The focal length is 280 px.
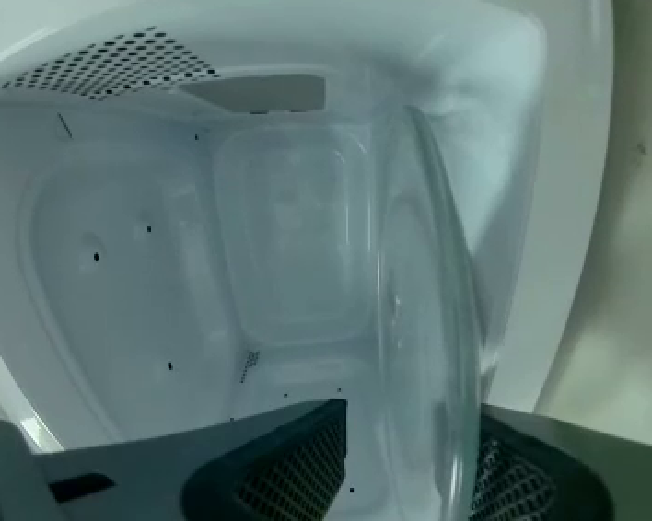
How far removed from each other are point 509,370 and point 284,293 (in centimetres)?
31.0

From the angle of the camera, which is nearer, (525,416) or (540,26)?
(540,26)

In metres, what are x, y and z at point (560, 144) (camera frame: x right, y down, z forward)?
(0.059, -0.032, 0.053)

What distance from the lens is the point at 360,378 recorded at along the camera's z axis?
0.336 metres

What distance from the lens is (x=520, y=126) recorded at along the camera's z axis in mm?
60

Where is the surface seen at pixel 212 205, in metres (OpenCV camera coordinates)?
(-0.129, -0.061, 0.317)

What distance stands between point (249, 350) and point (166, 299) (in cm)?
16.4

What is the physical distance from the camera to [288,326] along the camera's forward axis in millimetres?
383

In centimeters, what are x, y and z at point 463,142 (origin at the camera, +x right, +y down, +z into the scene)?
(5.3, -4.9, 9.8)

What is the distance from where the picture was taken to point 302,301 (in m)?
0.371

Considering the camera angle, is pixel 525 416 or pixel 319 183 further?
pixel 319 183

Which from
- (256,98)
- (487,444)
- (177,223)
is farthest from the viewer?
(177,223)

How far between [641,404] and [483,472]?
0.063 meters

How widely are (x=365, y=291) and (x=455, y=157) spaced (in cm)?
26.2

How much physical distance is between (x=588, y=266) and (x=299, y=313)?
33.8 centimetres

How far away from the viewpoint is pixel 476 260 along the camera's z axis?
0.106 meters

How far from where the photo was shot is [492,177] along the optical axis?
79 millimetres

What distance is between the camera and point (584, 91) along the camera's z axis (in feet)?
0.151

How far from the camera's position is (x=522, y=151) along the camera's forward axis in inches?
2.43

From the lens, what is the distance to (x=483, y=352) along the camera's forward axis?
9.0cm

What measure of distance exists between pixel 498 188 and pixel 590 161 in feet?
0.098

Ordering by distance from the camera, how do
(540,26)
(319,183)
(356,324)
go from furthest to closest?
(356,324), (319,183), (540,26)

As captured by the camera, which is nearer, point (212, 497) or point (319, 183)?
point (212, 497)
